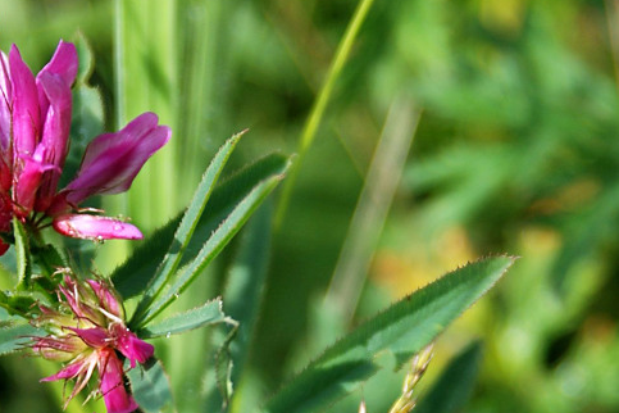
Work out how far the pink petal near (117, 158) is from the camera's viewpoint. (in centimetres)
18 centimetres
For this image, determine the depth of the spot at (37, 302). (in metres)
0.18 metres
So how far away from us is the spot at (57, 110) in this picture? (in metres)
0.17 metres
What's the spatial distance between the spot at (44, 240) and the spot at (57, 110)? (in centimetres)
2 centimetres
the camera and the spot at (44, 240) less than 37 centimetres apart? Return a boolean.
True
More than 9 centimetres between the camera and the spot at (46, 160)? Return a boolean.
True
